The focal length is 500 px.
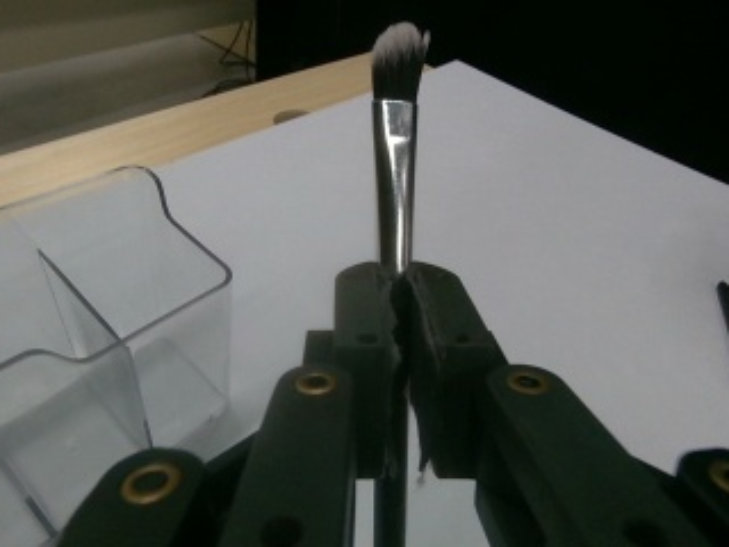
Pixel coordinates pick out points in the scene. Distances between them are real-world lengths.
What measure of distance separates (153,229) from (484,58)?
110.2 cm

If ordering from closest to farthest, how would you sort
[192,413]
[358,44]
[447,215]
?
[192,413], [447,215], [358,44]

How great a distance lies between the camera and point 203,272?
0.181 m

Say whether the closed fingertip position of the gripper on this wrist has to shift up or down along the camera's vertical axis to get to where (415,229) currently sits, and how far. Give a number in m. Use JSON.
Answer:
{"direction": "up", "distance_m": 0.039}

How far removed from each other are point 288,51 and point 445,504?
143.6 cm

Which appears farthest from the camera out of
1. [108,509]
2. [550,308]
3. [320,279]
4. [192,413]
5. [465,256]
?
[465,256]

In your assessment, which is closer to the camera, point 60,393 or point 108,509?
point 108,509

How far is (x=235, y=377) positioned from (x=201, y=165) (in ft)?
0.610

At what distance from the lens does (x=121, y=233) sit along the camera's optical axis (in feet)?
0.625

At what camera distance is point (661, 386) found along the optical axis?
292mm

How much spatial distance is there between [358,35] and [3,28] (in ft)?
2.944

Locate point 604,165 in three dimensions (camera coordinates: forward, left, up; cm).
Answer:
(47.7, -22.8, 10.3)

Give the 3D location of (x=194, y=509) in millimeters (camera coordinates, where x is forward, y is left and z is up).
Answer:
(54, 19, -26)

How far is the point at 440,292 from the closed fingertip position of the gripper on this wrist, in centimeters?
2.5

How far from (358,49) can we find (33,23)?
0.847m

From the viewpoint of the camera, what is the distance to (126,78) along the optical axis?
68.43 inches

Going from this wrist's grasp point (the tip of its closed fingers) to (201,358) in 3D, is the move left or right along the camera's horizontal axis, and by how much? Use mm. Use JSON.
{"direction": "left", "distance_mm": 67}

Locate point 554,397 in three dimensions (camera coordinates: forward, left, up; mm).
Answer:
(68, -26, -17)

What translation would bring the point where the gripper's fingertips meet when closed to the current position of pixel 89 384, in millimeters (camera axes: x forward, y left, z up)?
(30, 87, -25)

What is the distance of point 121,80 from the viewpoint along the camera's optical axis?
5.633 feet

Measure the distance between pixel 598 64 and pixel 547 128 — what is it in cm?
56.8

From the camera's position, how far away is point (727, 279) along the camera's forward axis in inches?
14.98

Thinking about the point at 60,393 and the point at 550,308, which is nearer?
the point at 60,393

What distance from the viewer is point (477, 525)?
21.3cm

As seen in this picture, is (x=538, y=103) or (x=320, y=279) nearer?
(x=320, y=279)

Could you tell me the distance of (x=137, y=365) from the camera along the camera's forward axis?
0.157m

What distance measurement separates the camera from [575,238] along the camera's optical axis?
0.383 m
